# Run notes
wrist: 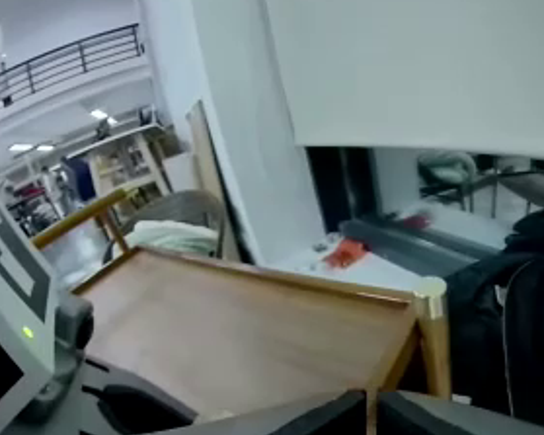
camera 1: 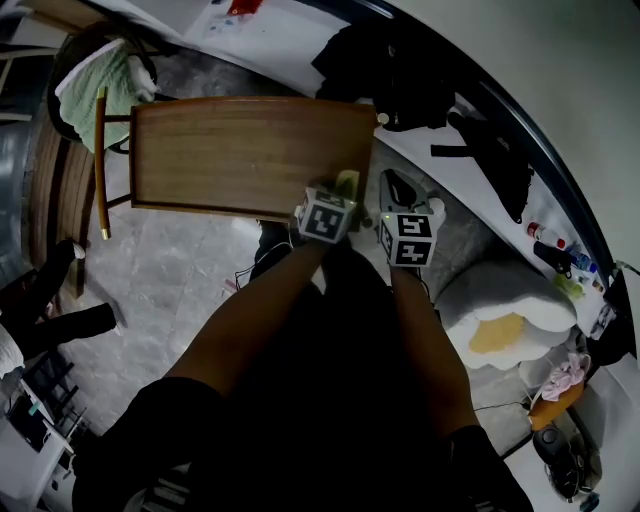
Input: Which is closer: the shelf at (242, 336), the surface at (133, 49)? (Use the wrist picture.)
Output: That would be the shelf at (242, 336).
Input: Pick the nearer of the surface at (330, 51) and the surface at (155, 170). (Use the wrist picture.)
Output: The surface at (330, 51) sits closer.
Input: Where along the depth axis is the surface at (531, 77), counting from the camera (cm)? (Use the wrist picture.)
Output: I'd estimate 23 cm.
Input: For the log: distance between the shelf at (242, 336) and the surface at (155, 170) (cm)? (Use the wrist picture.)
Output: Roughly 190 cm in a straight line.
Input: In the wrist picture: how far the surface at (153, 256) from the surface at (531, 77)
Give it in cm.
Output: Roughly 67 cm in a straight line.
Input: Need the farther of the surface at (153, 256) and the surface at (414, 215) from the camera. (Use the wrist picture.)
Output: Farther: the surface at (414, 215)
